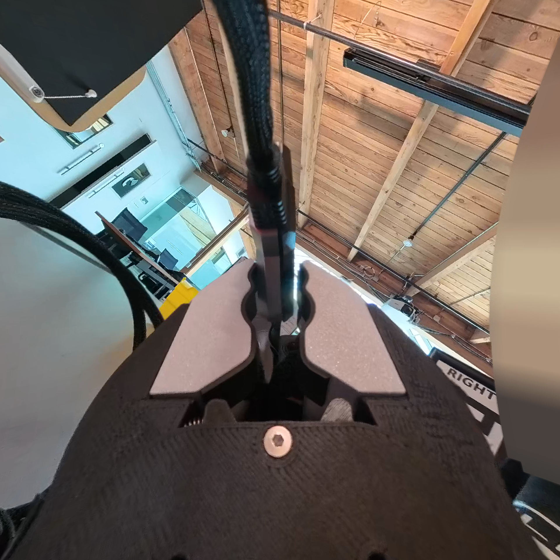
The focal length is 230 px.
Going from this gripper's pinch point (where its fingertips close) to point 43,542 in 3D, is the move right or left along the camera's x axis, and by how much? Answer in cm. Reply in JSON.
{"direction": "left", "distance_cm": 4.0}

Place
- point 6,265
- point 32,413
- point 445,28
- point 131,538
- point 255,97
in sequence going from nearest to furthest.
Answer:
point 131,538, point 255,97, point 32,413, point 6,265, point 445,28

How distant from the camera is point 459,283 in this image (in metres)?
3.560

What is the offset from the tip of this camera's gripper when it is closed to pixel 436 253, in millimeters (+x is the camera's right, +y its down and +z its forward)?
(2278, -370, 3276)

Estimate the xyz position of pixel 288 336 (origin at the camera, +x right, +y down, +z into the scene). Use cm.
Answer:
(0.9, 6.3, 26.1)

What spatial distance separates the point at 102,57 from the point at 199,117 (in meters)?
5.053

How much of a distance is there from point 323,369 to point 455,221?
11.765 ft

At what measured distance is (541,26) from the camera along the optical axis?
4.928 ft

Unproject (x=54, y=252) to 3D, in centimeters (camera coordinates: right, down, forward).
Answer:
(-37.1, -4.6, 38.6)

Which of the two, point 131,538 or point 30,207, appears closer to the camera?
point 131,538

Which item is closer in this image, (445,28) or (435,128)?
(445,28)

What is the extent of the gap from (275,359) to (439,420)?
137 millimetres

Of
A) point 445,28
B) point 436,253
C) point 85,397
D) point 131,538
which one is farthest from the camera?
point 436,253

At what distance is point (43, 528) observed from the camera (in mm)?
42

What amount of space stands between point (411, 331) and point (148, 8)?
5100 millimetres

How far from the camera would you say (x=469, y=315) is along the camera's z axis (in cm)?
391.5

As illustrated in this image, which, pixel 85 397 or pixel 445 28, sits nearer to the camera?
pixel 85 397

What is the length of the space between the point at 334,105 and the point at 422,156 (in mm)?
1186

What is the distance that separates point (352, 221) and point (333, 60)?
2.225 m

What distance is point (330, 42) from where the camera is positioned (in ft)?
7.683

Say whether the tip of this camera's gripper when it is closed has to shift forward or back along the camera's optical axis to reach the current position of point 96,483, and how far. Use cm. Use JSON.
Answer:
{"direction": "back", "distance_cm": 9.7}

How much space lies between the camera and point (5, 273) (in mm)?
219

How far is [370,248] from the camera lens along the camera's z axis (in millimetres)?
4371

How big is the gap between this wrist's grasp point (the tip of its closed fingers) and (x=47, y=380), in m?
0.165

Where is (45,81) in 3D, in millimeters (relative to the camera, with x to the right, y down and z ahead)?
(-346, -293, 348)

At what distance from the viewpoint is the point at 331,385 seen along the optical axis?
0.066 meters

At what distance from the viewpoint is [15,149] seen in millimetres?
3260
